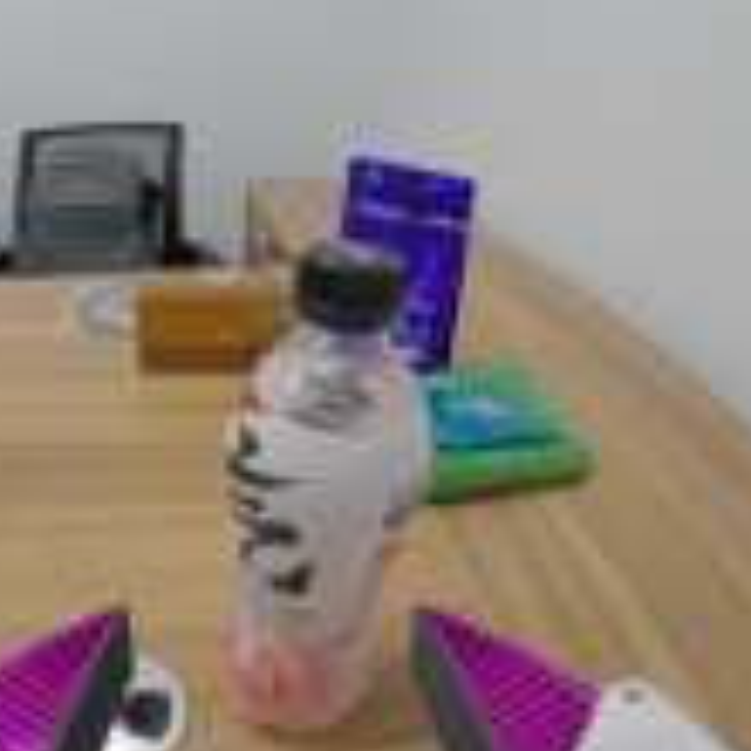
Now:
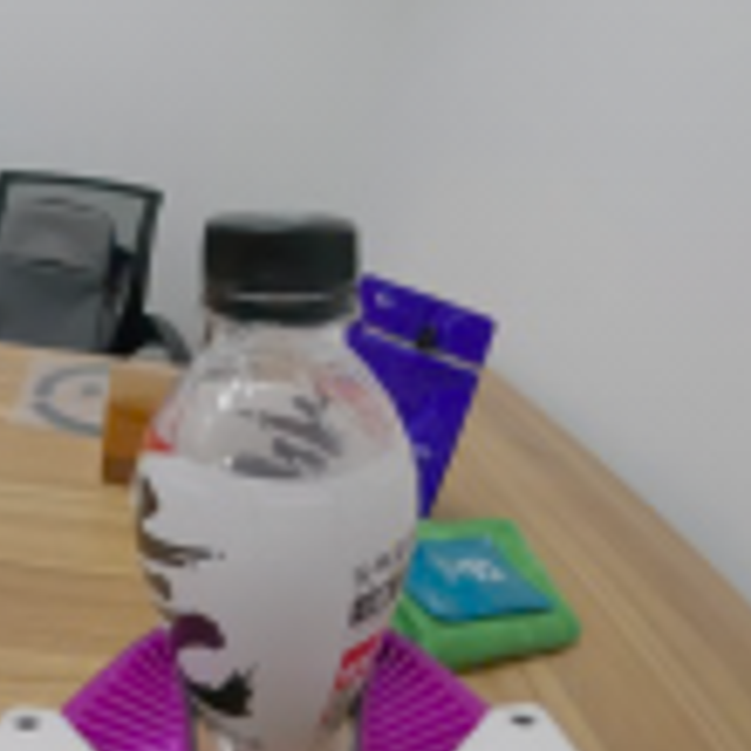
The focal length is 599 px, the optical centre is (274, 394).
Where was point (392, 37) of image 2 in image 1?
out of view
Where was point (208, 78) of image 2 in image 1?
[210, 12]
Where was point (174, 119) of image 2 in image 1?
[184, 55]
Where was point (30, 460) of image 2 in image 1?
[76, 364]
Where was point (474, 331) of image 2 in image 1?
[458, 193]
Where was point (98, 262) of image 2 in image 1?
[131, 198]
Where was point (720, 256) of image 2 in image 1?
[711, 113]
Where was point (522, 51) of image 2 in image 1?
out of view
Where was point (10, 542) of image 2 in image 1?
[61, 428]
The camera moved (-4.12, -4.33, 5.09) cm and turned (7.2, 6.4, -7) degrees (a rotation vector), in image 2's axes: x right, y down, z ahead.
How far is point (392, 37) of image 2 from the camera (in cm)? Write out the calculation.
In image 1: out of view, so can't triangulate
Depth: about 160.6 cm
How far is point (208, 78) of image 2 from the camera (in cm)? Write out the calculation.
In image 1: (210, 12)
Lens distortion: too large to triangulate
Depth: about 156.5 cm
